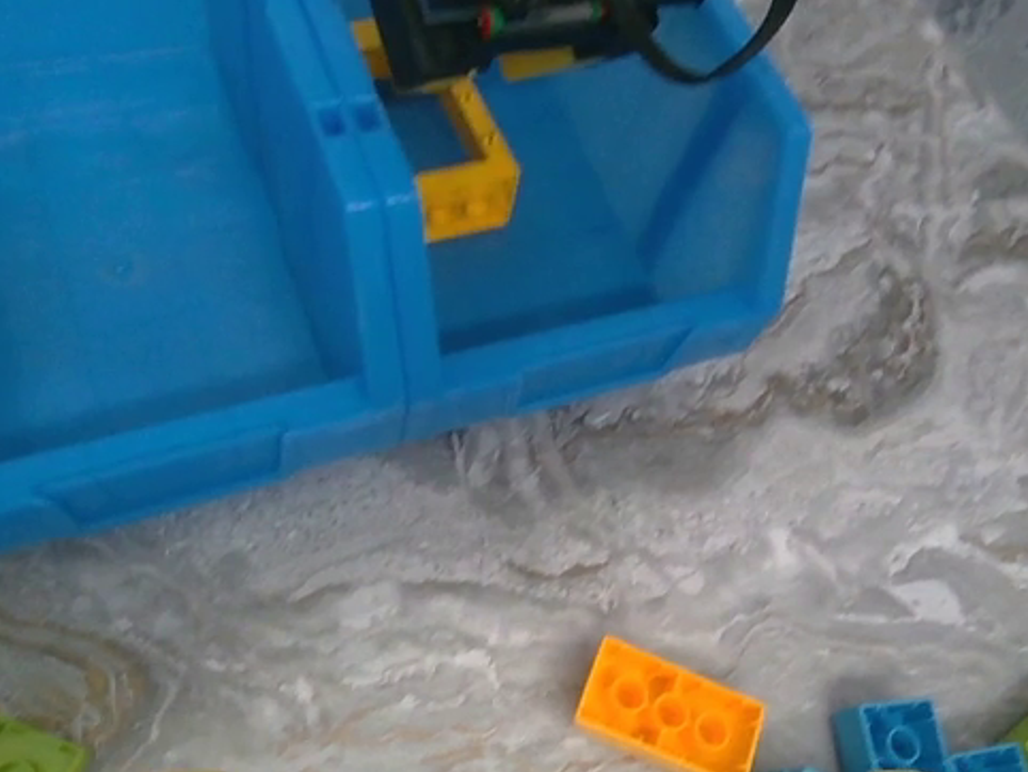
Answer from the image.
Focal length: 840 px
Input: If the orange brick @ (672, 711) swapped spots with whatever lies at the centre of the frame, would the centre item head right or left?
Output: right
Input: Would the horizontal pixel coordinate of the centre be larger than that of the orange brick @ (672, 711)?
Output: no
